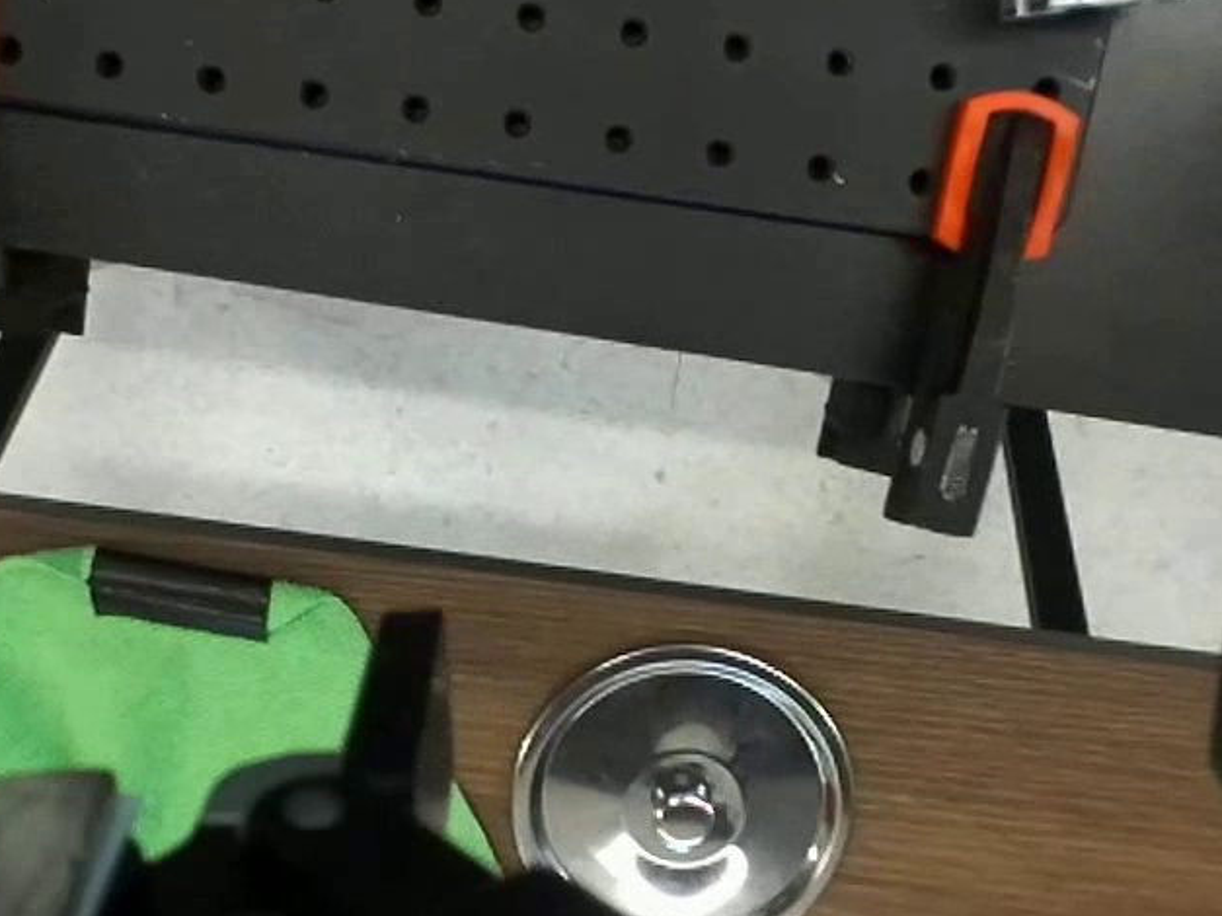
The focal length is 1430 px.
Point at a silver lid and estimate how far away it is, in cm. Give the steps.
Location: (681, 778)
Opposite edges: (549, 705), (831, 871)
Span in the image = sqrt((831 - 549)^2 + (871 - 705)^2) = 327 px
Real span ≈ 9.7 cm
Distance = focal length * real span / span in the image = 1430 * 9.7 / 327 = 42.4 cm
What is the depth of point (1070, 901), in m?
0.426
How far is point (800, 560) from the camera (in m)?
1.178
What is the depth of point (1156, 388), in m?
0.387
